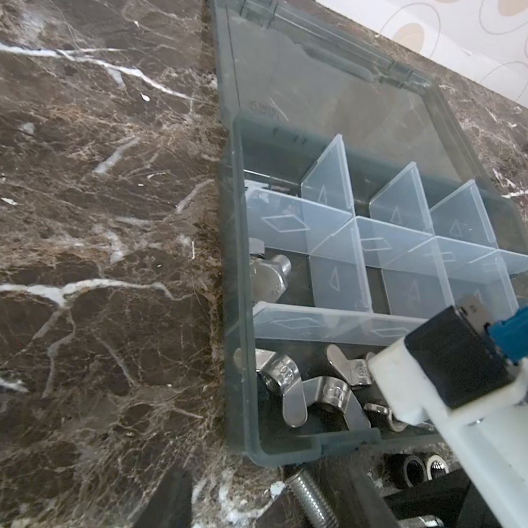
Which image half, left or right, should the arm drop a lid in so it shares a side with the part of the grey partitioned plastic organizer box near (394, 254)?
right
Which half of the photo could be discarded by mistake without losing the part of the grey partitioned plastic organizer box near (394, 254), right or left?
left
